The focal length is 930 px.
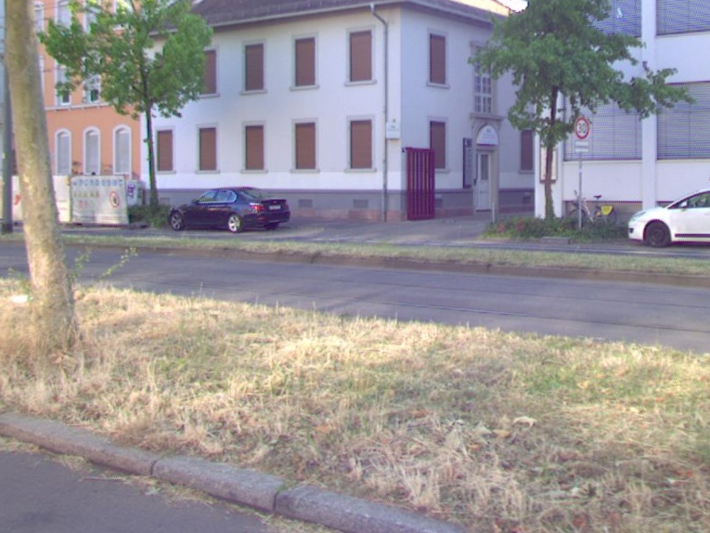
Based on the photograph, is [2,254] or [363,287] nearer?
[363,287]

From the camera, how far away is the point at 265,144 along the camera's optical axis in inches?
1482

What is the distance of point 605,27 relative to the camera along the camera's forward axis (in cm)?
2809

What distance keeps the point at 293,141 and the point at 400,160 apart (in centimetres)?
533

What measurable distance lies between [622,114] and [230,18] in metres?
18.0

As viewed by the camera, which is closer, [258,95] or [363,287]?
[363,287]

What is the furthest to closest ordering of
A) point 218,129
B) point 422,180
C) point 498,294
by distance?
point 218,129 → point 422,180 → point 498,294

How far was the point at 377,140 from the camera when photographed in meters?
34.0

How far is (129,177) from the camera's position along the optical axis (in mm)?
43343

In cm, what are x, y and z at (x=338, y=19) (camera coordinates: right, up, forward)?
(-63, 912, 3483)

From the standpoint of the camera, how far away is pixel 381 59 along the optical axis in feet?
110

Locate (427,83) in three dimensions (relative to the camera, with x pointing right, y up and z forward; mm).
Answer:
(2759, 6715, 34492)

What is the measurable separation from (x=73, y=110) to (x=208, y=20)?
10180mm

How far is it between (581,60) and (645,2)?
5848 mm

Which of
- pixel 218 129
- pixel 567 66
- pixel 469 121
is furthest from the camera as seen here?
pixel 218 129

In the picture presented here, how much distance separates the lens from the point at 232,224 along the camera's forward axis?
102ft

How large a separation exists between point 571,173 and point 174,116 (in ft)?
49.1

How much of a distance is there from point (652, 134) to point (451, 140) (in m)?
10.2

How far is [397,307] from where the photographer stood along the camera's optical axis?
1194cm

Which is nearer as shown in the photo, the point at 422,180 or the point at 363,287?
the point at 363,287

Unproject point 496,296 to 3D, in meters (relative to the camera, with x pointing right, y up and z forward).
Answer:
(1.95, -0.40, 12.73)

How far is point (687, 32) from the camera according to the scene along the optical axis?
26.5m

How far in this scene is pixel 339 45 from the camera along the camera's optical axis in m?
34.9
